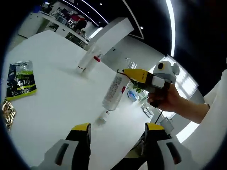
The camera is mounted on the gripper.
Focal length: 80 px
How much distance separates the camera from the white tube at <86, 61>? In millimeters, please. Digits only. 347
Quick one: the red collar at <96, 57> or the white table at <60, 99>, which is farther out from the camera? red collar
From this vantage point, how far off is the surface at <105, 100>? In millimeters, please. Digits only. 156
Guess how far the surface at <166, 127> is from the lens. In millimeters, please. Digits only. 1371
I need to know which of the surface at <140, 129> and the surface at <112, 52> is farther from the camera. surface at <112, 52>
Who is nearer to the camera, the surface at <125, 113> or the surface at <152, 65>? surface at <125, 113>
